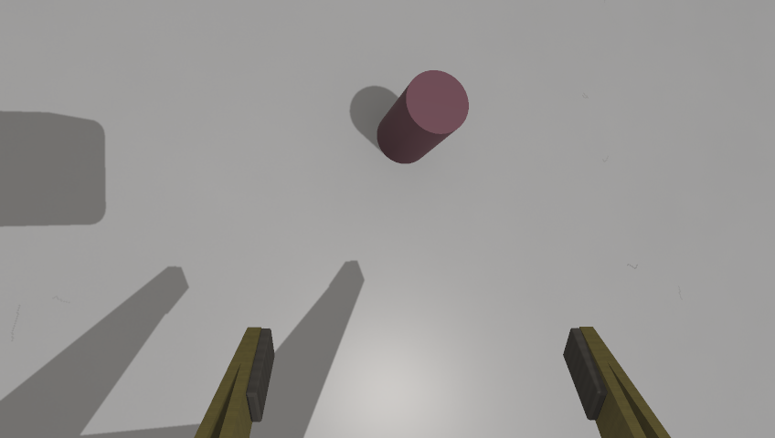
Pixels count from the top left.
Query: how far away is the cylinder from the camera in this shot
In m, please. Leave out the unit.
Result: 0.175
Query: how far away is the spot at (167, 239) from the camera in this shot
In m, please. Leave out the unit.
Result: 0.187
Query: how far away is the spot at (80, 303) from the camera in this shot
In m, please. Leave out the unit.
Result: 0.177
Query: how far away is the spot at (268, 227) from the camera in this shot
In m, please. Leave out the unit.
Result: 0.197
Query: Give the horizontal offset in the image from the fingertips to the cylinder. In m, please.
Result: right 0.006
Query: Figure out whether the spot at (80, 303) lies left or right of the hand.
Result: left
